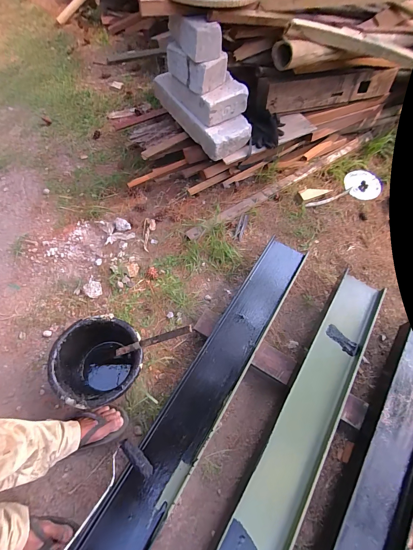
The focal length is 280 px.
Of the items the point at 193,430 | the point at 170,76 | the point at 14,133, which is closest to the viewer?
the point at 193,430

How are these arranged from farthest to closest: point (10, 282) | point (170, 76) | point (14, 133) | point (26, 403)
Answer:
point (14, 133) → point (170, 76) → point (10, 282) → point (26, 403)

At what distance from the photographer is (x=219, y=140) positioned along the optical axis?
112.3cm

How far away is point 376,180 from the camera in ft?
4.90

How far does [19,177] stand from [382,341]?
1.73 m

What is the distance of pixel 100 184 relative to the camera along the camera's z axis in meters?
1.31

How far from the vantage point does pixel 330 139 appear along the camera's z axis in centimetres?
154.7

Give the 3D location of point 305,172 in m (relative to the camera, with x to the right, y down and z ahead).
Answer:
(0.518, -0.536, 1.453)

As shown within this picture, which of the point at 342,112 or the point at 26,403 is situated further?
the point at 342,112

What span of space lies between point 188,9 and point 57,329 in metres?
1.16

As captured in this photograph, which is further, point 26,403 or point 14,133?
point 14,133

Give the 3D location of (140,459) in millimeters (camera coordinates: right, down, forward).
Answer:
(-163, 452, 679)

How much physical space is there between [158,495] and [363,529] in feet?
1.74

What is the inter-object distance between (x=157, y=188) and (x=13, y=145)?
848 mm

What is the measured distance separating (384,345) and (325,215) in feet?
2.10

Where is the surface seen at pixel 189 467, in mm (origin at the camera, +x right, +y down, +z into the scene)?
(-44, 496, 715)

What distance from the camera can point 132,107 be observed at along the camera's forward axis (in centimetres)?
162.7

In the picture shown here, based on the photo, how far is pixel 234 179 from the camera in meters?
1.31

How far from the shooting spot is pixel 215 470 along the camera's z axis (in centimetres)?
79.4

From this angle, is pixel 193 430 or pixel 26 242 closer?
pixel 193 430

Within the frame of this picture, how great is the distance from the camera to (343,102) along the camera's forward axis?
1441 mm

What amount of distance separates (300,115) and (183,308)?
111.3 cm

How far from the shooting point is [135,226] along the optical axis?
48.07 inches
